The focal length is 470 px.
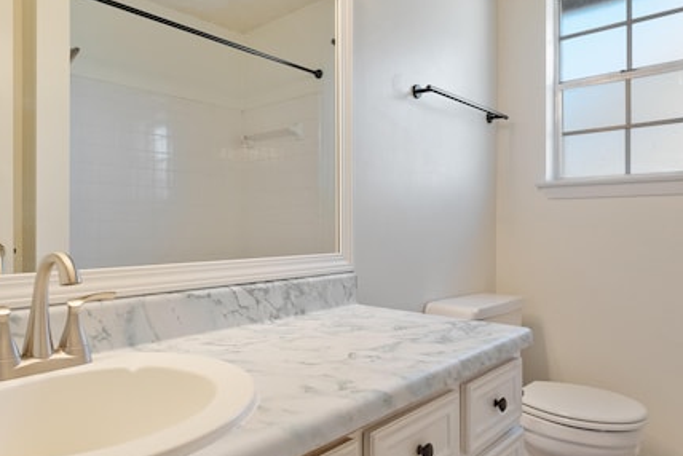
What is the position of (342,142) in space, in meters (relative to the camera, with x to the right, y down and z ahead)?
(0.00, -0.27, 1.49)

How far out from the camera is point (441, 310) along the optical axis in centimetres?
181

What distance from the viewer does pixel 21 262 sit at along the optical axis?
33.3 inches

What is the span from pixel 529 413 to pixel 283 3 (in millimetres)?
1589

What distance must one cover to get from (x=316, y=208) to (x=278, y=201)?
5.2 inches

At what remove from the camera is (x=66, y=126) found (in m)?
0.94

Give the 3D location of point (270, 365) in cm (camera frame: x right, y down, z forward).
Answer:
(-12, 24, 80)

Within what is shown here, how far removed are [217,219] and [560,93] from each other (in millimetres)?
1839

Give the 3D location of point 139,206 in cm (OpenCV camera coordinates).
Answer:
(-46, -5, 106)

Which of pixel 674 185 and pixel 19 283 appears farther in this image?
pixel 674 185

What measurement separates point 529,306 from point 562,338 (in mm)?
198

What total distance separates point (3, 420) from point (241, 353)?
377 millimetres

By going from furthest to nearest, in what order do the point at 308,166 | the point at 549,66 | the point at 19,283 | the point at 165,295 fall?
the point at 549,66
the point at 308,166
the point at 165,295
the point at 19,283

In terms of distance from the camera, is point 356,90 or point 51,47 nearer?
point 51,47

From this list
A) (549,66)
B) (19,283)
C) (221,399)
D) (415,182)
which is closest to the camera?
(221,399)

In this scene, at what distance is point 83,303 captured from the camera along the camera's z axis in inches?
31.8

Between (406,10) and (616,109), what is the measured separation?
3.56 ft

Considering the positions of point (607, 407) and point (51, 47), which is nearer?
point (51, 47)

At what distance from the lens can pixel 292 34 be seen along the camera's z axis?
1.43m

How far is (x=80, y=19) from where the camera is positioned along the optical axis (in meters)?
0.98

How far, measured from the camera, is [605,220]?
2.05m

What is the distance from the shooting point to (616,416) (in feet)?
5.10

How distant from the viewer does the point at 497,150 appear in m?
2.35
